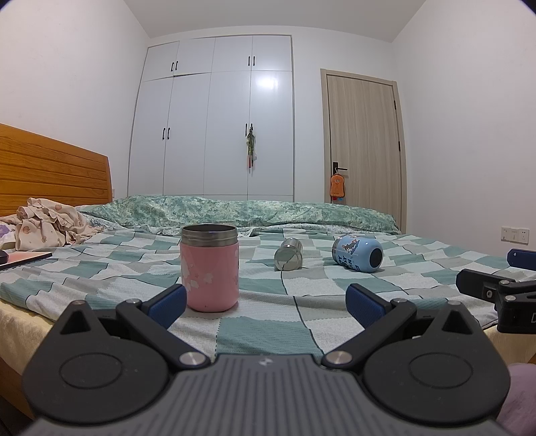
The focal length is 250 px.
Width-wise, the pink cup comes in at 7.6 centimeters.
Given the wooden headboard and the pink cup, the farther one from the lens is the wooden headboard.
A straight line from the pink cup seen at x=209, y=247 to the wooden headboard seen at x=56, y=164 would be 162.8 centimeters long.
